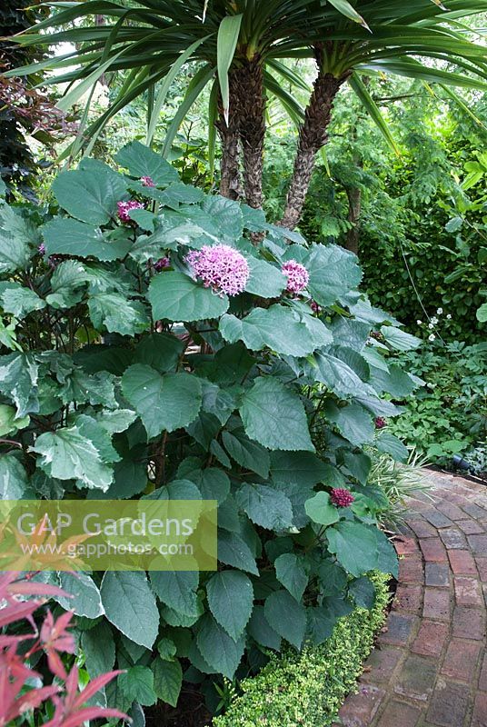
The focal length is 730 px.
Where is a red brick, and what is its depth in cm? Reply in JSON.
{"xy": [416, 678], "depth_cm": 163.4}
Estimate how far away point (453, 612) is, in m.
1.84
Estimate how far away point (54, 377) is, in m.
1.36
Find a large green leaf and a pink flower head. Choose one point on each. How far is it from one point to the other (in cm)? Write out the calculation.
Large green leaf: pixel (276, 331), depth ≈ 129.3 cm
Pink flower head: pixel (220, 268), depth ≈ 128.9 cm
Offset in the image plane ≈ 14.9 cm
Depth offset = 129.3 - 128.9 = 0.4 cm
Distance = √(offset in the image plane² + depth offset²) = √(14.9² + 0.4²) = 14.9 cm
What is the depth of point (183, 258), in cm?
136.8
